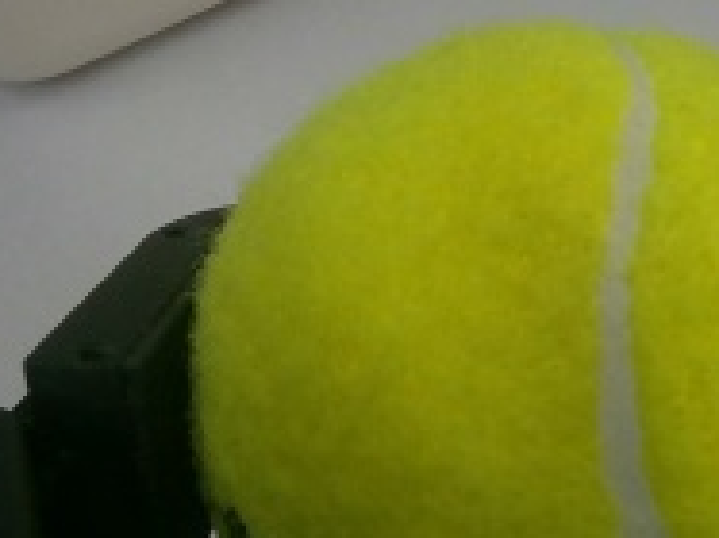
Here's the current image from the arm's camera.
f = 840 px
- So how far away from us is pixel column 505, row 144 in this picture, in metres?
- 0.061 m
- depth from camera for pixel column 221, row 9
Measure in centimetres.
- 26.9 cm
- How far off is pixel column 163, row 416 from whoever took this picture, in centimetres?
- 7.9 cm
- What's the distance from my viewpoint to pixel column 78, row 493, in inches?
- 3.1 in
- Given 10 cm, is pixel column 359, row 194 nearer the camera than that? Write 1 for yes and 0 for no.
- 1
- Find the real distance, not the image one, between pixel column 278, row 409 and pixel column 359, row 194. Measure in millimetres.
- 17 mm
